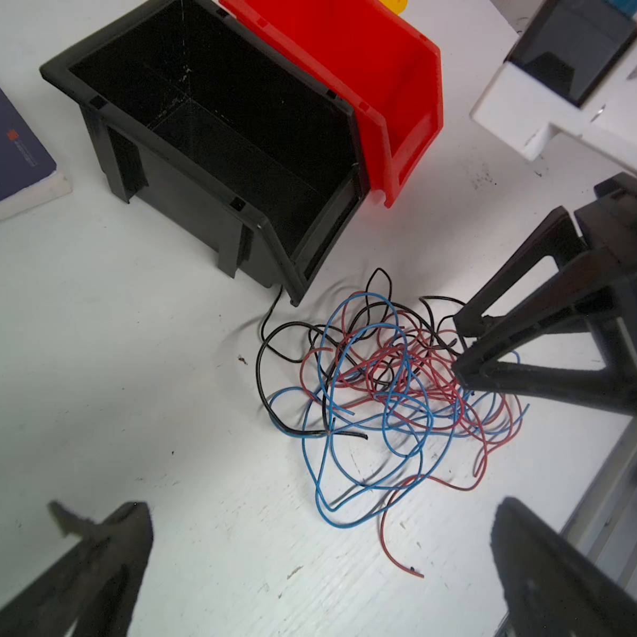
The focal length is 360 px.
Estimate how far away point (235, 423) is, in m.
0.232
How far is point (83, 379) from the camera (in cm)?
21.4
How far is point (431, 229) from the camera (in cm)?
34.0
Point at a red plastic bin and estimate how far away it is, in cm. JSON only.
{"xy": [348, 41], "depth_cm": 32.6}
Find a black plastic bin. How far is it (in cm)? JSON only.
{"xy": [221, 136], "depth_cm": 29.7}
